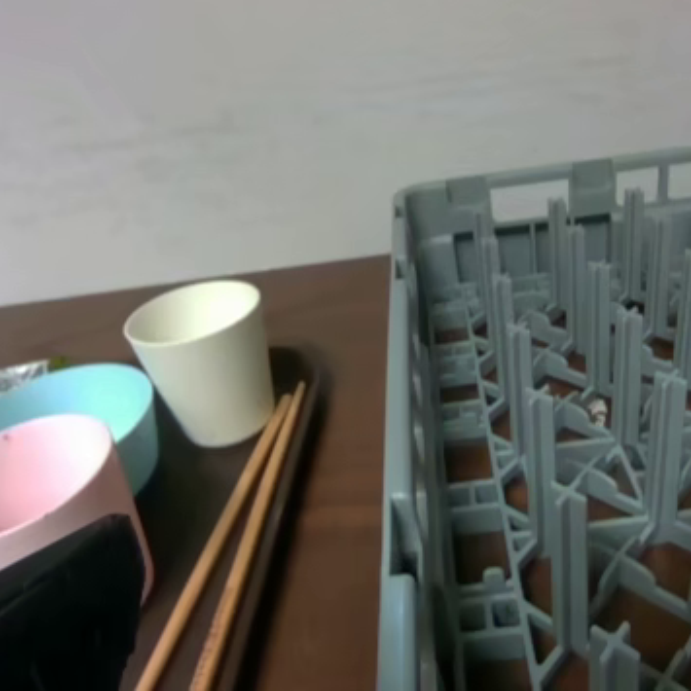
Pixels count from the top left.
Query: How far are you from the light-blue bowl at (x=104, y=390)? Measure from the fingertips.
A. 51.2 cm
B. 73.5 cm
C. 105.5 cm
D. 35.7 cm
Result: D. 35.7 cm
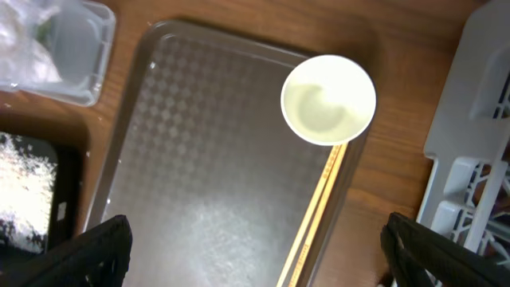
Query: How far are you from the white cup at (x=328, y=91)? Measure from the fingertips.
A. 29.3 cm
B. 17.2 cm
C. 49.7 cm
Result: B. 17.2 cm
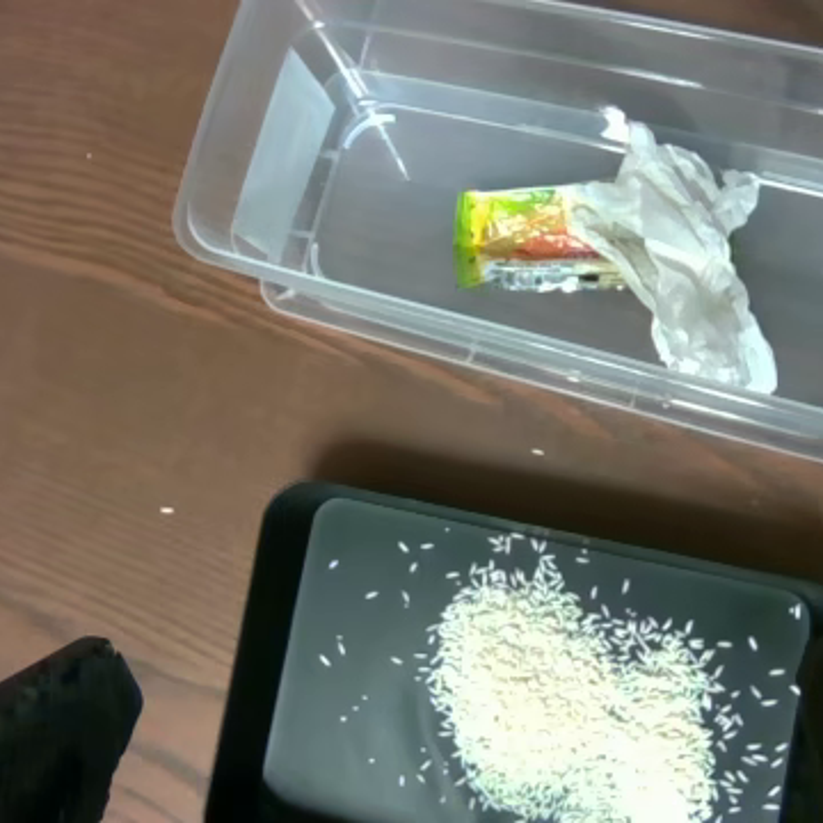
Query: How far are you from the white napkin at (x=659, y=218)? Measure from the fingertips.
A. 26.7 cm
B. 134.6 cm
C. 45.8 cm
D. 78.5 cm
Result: A. 26.7 cm
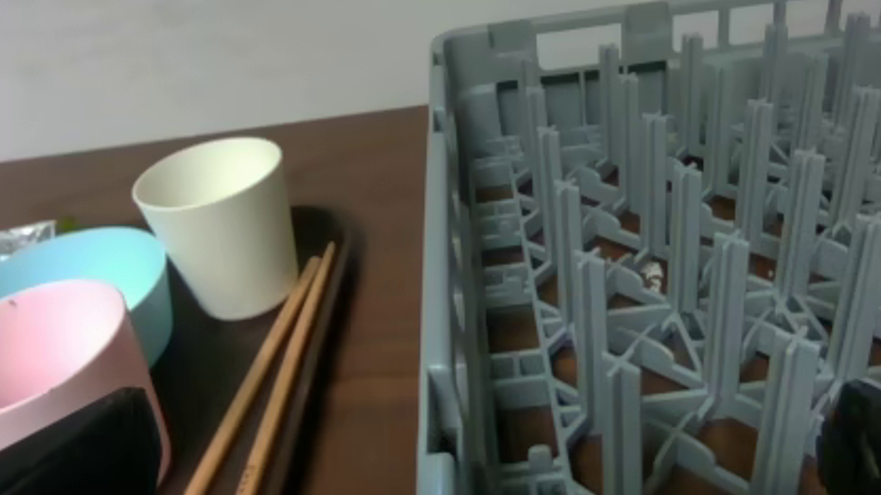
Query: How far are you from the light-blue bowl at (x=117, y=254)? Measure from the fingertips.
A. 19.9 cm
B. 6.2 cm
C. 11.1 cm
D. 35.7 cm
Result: D. 35.7 cm
